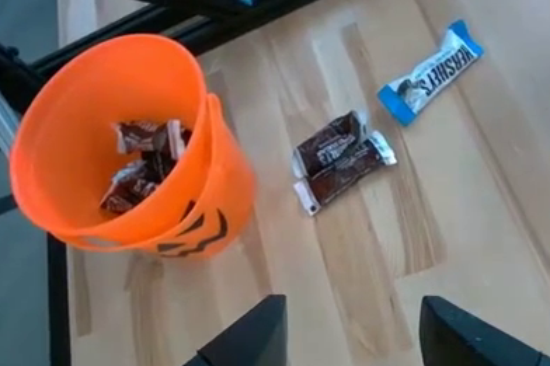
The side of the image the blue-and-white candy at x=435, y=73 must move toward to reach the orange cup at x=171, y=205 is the left.
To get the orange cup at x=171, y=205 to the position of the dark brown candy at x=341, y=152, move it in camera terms 10.6 centimetres to the right, 4.7 centimetres up and 7.6 centimetres forward.
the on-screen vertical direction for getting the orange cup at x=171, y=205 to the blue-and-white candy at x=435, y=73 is up
